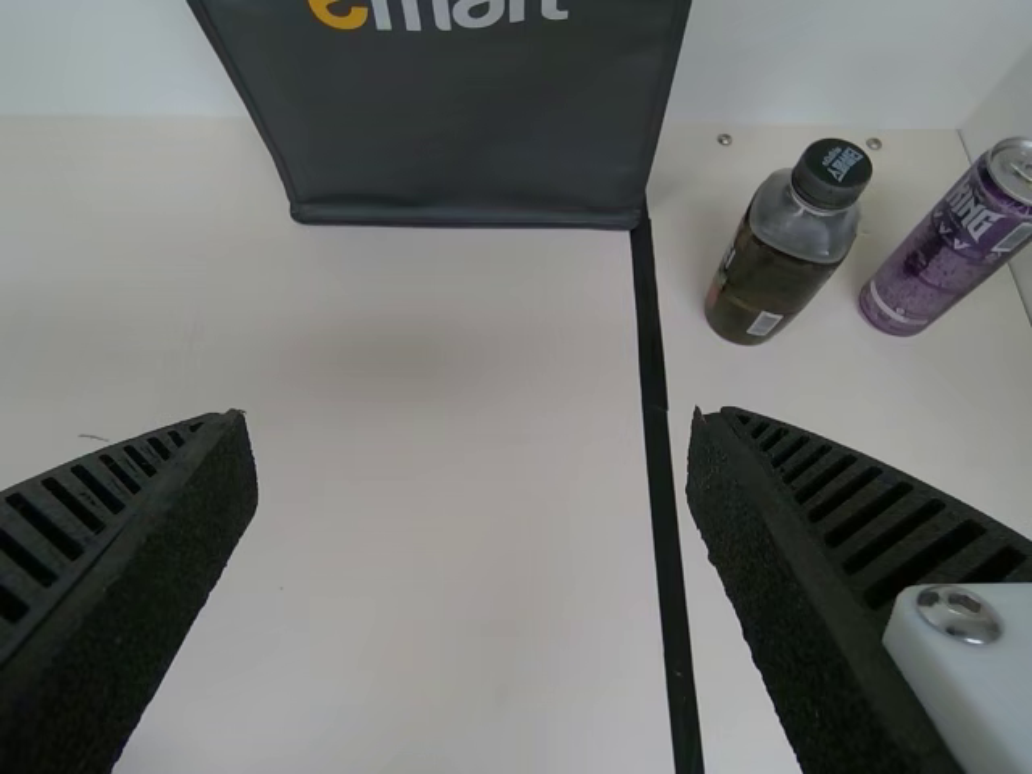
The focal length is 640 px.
**Scanning the photo from its right edge to its left, does the centre come before or after the dark strip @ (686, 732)?
A) after
B) before**
A

**With sorted(objs, key=lambda o: -o.x), would the dark strip appear after or before a detection at the image's centre column?
A) after
B) before**
B

